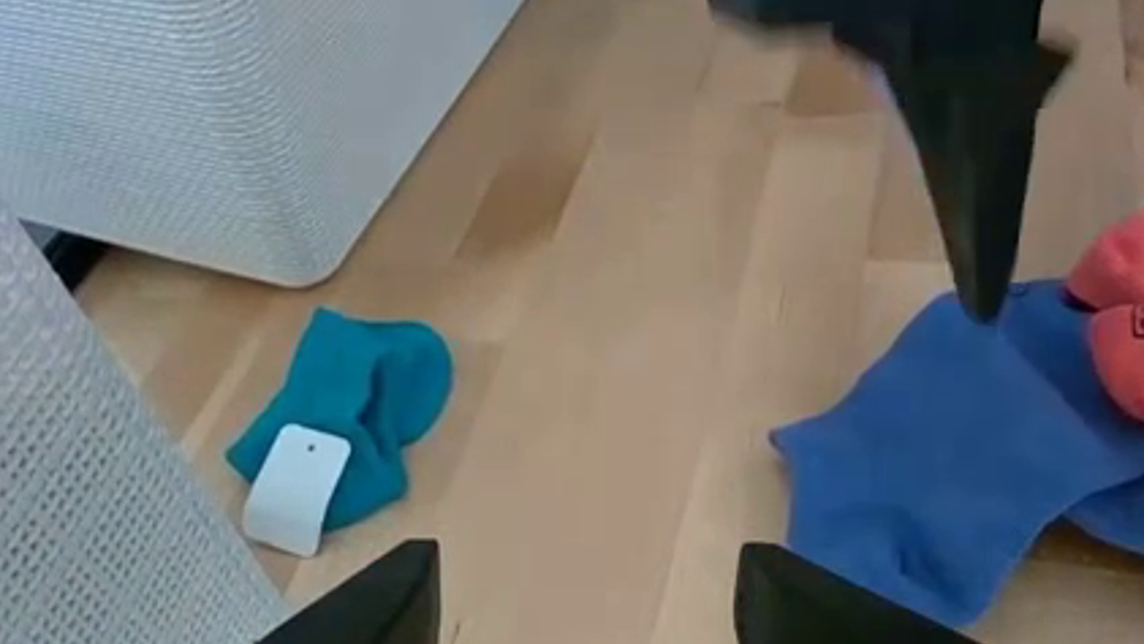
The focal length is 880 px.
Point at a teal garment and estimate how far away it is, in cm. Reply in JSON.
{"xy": [370, 370], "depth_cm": 34.5}
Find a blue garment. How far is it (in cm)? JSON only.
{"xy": [974, 446], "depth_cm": 26.2}
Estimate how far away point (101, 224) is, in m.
0.461
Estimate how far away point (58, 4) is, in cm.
32.5
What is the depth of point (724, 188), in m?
0.405
